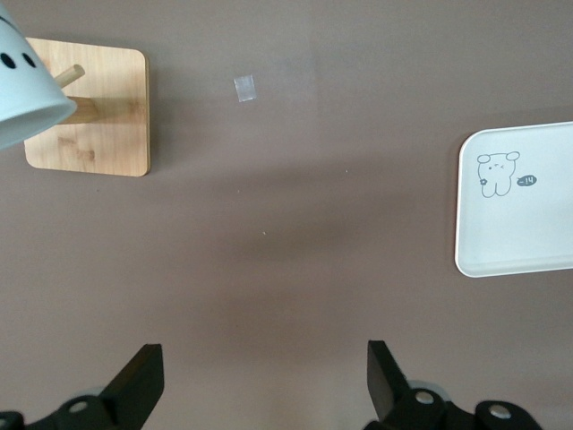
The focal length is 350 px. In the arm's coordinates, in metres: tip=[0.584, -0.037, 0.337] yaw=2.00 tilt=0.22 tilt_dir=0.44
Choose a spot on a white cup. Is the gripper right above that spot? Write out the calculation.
White cup: at (34, 103)
Spot straight below the gripper: (280, 189)
Gap right in the picture ≈ -0.138 m
Gap up in the picture ≈ 0.116 m
Picture right, in the arm's axes = (cos(yaw), sin(yaw)) = (cos(2.00), sin(2.00)) = (-0.416, 0.909)
Picture up, in the arm's axes = (-sin(yaw), cos(yaw)) = (-0.909, -0.416)
Move = gap right × picture right + gap up × picture up = -0.138 × (-0.416, 0.909) + 0.116 × (-0.909, -0.416) = (-0.048, -0.174) m
Target = tip + move = (0.584, -0.037) + (-0.048, -0.174) = (0.536, -0.211) m
Distance to move = √((-0.048)² + (-0.174)²) = 0.180 m
Lined up (within 0.02 m)? 0.180 ≥ 0.02, so no
